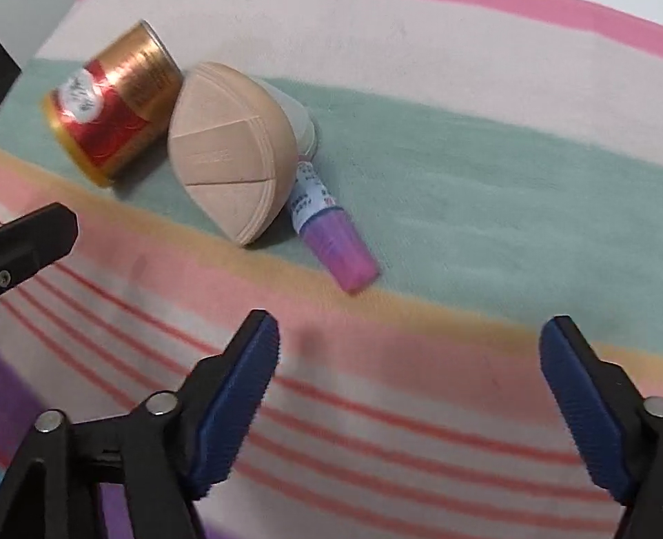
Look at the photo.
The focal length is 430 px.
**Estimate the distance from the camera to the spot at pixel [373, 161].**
6.7 inches

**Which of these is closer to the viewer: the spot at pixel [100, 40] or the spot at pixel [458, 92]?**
the spot at pixel [458, 92]

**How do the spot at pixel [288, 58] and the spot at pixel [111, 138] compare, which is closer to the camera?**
the spot at pixel [111, 138]

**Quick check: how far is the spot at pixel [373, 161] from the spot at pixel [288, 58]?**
3.2 inches

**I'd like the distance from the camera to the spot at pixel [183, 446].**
2.9 inches

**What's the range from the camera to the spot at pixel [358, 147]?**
6.9 inches

